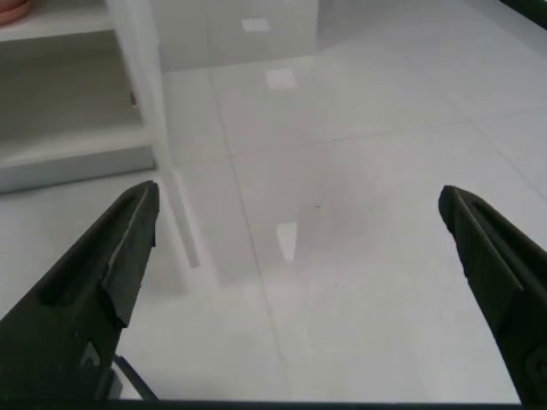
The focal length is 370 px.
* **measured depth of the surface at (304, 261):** 84.4 centimetres
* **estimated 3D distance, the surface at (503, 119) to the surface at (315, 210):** 74.1 centimetres
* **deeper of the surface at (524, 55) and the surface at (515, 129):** the surface at (524, 55)
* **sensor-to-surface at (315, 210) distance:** 94.1 centimetres
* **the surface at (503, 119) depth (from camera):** 119.1 centimetres
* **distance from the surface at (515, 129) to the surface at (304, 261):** 84.4 centimetres
